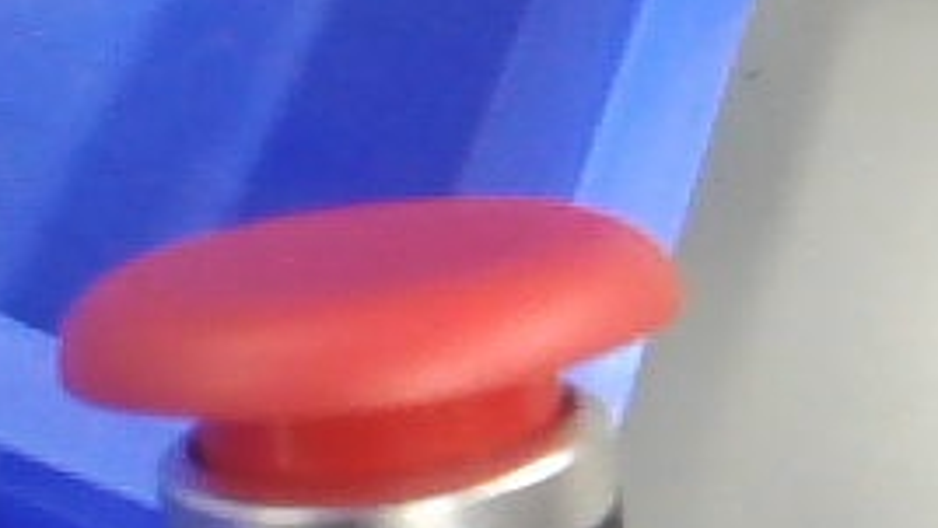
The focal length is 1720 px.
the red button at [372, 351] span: 3.9 centimetres
